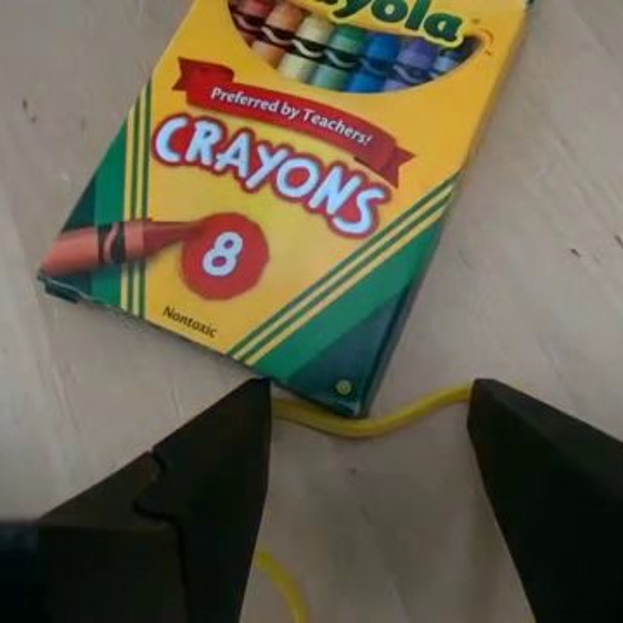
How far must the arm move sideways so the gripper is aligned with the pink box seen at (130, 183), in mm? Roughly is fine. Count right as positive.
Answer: not found
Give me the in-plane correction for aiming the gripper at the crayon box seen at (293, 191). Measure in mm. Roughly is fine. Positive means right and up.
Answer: [-17, 39]
